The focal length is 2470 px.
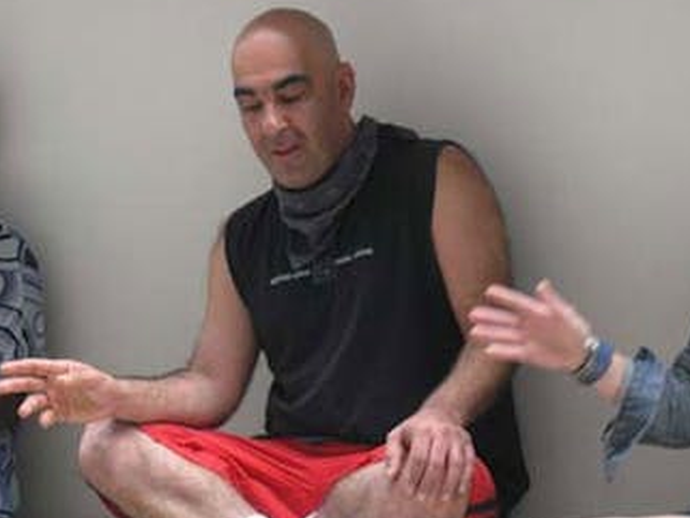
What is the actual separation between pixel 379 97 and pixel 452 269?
558 mm

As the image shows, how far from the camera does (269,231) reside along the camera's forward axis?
16.5 ft

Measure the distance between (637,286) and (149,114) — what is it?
3.94ft

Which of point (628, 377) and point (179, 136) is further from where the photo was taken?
point (179, 136)

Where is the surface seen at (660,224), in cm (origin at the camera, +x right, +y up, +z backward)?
(62, 7, -488)

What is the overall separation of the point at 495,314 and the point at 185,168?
146cm

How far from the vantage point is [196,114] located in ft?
17.7

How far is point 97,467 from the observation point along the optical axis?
4707 mm

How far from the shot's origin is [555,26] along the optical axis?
4965 mm

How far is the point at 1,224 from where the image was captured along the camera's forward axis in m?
5.48

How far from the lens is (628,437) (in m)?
4.36

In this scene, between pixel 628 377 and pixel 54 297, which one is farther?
pixel 54 297

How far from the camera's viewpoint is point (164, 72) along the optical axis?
5.42 m

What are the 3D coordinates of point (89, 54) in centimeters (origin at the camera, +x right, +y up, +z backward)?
(-57, 45, -552)

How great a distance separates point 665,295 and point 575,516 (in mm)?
496

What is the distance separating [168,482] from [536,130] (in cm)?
105

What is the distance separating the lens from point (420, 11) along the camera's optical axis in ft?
16.8

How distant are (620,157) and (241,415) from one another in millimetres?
1053

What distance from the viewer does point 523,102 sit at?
5012mm

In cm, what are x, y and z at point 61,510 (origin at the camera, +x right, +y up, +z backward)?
(-64, -57, -561)

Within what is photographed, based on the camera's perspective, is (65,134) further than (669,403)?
Yes
